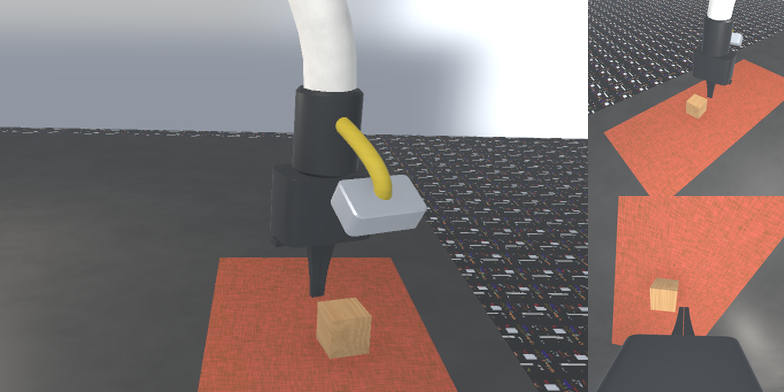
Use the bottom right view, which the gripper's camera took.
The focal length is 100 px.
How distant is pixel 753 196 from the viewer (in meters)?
0.13

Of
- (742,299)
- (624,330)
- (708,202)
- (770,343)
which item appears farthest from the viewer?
(770,343)

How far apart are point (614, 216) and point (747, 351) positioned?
1.462 ft

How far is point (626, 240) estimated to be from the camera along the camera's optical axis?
0.495ft

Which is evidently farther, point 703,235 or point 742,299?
point 742,299

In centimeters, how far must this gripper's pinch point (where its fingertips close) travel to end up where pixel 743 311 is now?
16.3

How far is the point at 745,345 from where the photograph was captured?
0.977 ft

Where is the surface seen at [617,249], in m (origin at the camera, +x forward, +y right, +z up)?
(0.157, -0.108, 0.070)

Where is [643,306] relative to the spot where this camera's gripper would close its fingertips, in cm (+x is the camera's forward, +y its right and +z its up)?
(7.6, -9.0, -0.7)

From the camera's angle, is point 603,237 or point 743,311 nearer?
point 603,237

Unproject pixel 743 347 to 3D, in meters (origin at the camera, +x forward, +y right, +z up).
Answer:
(0.303, 0.176, -0.163)

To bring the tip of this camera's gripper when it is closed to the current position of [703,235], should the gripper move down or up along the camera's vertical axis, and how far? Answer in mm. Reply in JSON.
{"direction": "up", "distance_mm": 107}

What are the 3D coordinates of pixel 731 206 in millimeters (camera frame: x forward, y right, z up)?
(132, 61, 116)

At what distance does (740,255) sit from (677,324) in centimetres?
15.0

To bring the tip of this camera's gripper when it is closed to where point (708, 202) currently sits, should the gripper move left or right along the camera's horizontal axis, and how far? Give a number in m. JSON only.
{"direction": "right", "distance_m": 0.032}

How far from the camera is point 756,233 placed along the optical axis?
0.15 meters

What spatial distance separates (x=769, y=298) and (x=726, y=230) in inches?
6.58

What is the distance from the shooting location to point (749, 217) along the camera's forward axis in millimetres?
139

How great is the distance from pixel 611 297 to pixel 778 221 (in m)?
0.31

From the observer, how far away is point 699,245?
0.16m

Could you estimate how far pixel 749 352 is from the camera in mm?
319

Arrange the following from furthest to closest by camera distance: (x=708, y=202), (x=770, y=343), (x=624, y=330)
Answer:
(x=770, y=343) → (x=624, y=330) → (x=708, y=202)

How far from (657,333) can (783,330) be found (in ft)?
1.10

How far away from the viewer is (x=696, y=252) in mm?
161

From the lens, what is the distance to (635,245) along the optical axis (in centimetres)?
15.5

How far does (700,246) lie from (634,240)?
0.330 feet

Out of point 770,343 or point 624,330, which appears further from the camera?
point 770,343
